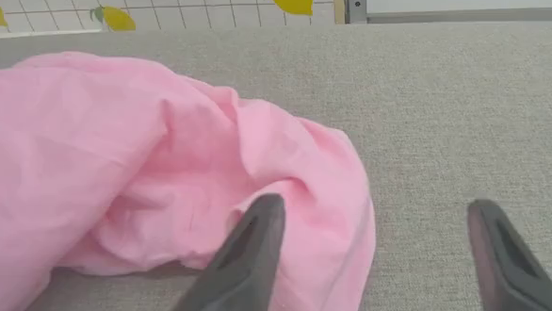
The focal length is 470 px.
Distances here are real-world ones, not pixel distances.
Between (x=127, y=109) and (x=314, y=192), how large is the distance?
93mm

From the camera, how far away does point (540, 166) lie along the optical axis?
0.243m

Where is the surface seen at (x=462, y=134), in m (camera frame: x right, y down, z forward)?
(0.114, -0.013, 0.270)

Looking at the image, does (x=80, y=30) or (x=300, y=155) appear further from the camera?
(x=80, y=30)

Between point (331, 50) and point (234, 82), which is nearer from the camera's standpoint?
point (234, 82)

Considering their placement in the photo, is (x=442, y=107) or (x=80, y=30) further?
(x=80, y=30)

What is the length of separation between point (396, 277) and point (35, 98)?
7.28 inches

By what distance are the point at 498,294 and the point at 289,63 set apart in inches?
11.81

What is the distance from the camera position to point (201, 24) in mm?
953

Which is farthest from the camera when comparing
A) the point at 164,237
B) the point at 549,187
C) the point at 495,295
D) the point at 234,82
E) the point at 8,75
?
the point at 234,82

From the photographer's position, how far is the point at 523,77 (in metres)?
0.317

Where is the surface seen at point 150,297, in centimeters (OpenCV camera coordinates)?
(-5.3, 6.1, 21.0)

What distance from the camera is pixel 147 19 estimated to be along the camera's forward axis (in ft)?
3.145

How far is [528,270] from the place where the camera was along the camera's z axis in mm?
76

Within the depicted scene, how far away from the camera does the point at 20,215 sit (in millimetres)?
194

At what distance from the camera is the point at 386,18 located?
3.591ft

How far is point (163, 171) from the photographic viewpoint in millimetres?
222

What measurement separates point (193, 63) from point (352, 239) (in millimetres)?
243

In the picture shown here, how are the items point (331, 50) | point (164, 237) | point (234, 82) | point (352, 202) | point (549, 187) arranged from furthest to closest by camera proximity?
point (331, 50)
point (234, 82)
point (549, 187)
point (164, 237)
point (352, 202)

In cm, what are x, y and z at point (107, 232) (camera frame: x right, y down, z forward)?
(-7.2, 3.4, 21.7)

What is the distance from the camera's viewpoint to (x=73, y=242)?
0.201 meters
